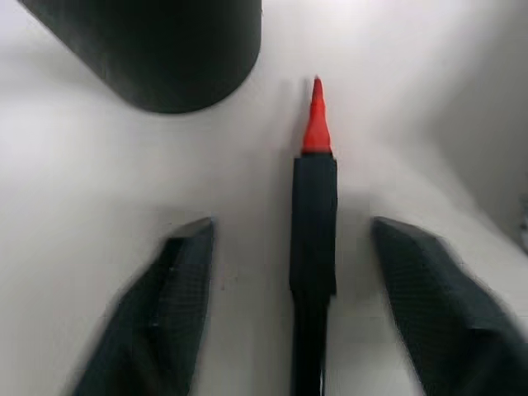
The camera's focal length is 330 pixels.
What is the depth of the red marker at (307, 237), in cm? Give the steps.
Physical size ≈ 1.3 cm
Opposite edges: (291, 237), (335, 237)
Size in pixels = 335 − 291 = 44 px
Distance = focal length × physical size / size in pixels = 330 × 1.3 / 44 = 9.8 cm
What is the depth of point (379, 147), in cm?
10.9
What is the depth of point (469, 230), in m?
0.10
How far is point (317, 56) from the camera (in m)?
0.12
